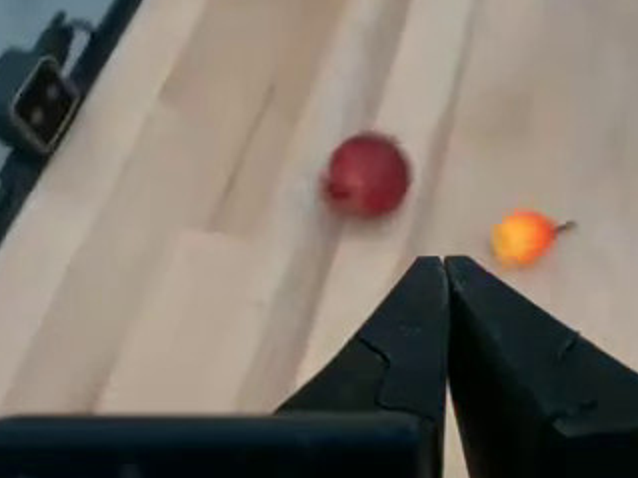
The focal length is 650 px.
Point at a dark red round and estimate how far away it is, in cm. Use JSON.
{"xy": [369, 175], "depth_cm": 34.7}
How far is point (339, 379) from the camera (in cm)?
6.4
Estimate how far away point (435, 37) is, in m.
0.445
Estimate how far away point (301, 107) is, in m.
0.413
